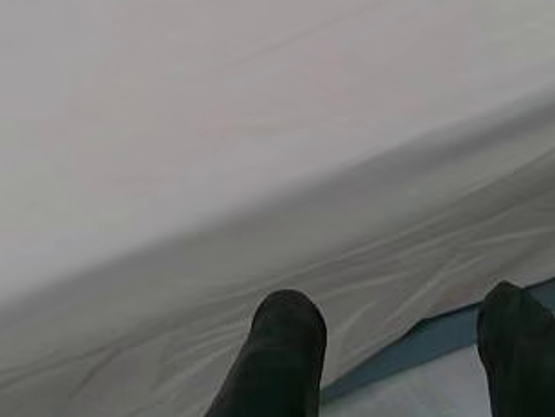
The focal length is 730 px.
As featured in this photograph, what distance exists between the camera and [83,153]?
1.103 feet

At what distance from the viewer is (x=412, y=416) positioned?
679mm

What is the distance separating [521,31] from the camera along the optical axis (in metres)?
0.323

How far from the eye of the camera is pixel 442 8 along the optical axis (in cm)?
33.3

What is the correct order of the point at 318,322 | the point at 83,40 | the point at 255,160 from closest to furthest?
the point at 318,322
the point at 255,160
the point at 83,40

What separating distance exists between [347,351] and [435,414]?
10.59 inches

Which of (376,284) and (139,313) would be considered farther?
(376,284)

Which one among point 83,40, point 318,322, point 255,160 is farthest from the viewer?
point 83,40

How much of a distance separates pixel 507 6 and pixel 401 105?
0.229 ft

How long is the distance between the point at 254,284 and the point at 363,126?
0.093m

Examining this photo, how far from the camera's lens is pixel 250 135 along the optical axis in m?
0.326

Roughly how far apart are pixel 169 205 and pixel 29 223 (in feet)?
0.199

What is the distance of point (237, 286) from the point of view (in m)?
0.352

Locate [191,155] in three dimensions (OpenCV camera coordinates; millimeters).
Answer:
(-36, -23, 327)

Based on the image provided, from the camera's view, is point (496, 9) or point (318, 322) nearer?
point (318, 322)

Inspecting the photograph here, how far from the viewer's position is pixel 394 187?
327 mm

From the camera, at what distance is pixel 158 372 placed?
39.6 centimetres

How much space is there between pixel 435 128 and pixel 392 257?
8.0 cm

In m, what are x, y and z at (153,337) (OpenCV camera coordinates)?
(-0.059, 0.062, 0.364)

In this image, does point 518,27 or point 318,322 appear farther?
point 518,27

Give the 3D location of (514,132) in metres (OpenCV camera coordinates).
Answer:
(0.108, -0.034, 0.324)

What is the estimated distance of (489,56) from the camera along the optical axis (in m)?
0.322

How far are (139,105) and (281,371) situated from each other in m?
0.272
